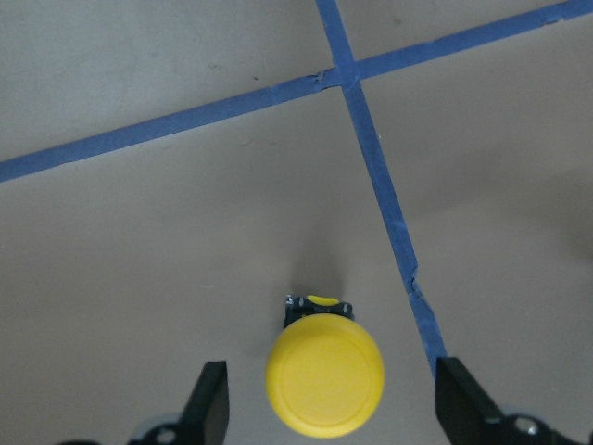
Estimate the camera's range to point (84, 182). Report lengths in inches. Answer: 8.6 inches
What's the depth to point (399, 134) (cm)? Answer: 22.2 centimetres
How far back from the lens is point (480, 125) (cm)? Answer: 22.3 centimetres
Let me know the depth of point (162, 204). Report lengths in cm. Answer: 21.8 centimetres
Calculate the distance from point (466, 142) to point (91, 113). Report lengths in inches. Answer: 7.6 inches
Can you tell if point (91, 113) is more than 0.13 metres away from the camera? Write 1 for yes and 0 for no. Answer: 1
